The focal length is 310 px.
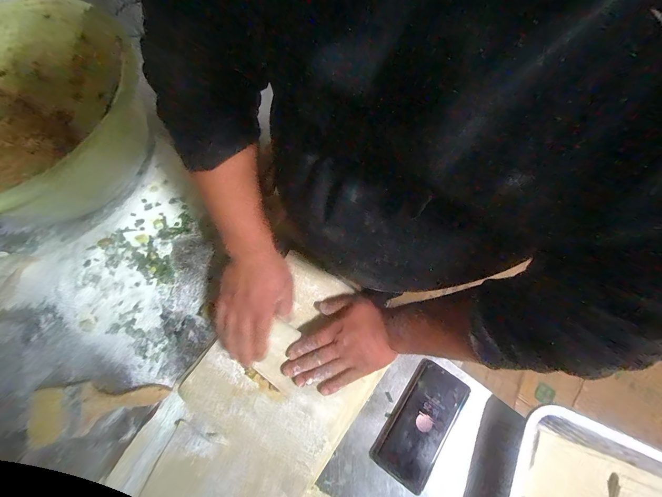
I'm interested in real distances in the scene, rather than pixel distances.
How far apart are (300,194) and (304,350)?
0.224m

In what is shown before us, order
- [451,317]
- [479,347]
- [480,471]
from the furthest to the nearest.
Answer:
[480,471]
[451,317]
[479,347]

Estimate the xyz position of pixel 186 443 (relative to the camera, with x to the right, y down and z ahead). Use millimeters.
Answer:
(-212, 284, 446)

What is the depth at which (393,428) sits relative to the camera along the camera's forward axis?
17.68 inches

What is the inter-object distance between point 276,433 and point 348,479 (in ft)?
0.389

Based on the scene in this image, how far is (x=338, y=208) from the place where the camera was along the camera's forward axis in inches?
16.87

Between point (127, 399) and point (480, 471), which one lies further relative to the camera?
point (127, 399)

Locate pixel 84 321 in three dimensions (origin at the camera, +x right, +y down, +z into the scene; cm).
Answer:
(-40.8, 12.1, 50.6)

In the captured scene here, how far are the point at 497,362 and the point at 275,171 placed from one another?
0.336 meters

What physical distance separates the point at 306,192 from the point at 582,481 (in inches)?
21.34

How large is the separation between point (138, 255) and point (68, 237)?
0.145 meters

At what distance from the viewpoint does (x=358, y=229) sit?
17.00 inches

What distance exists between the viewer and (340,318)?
0.448 meters

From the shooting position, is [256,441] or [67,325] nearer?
[256,441]

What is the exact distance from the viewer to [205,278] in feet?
1.747

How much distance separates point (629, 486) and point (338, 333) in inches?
16.85

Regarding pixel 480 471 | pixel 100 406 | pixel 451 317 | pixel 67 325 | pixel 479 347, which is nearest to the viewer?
pixel 479 347

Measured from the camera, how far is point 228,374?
1.527 feet

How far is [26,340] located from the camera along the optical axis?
0.499 metres

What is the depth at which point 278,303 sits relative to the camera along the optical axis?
1.417 ft

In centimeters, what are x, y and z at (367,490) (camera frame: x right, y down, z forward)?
(5.0, 33.6, 42.3)

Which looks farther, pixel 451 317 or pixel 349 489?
pixel 349 489

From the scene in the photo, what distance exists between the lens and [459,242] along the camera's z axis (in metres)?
0.385
